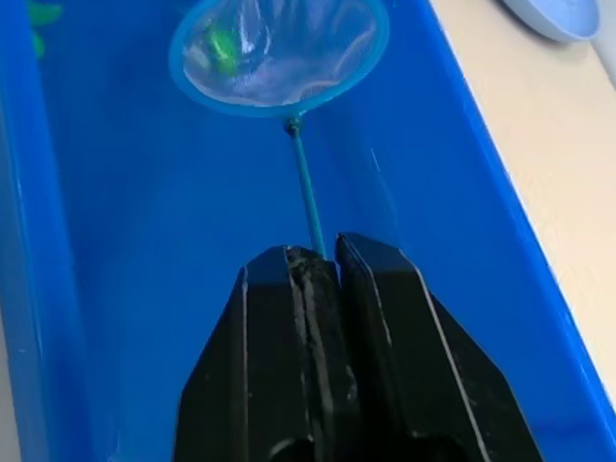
### Say how much deeper the point at (468,173) sits than the point at (368,354). No need to be exact.
about 182 millimeters

### depth from camera for the point at (204,396)
No need to be exact.
about 60 millimeters

### Need the farther of the point at (255,342) and the point at (37,166) from the camera.
the point at (37,166)

### What is the depth separation between the point at (263,267) and the point at (486,182), the farther of the two? No need to be exact.
about 166 millimeters

